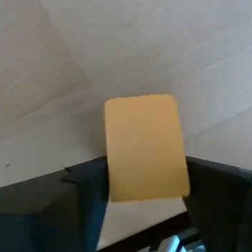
The orange block near column 145, row 143 — depth? -> Approximately 3.5 in.
How wide do my fingers need to spread to hold the orange block near column 145, row 143? -> Approximately 1.2 in.
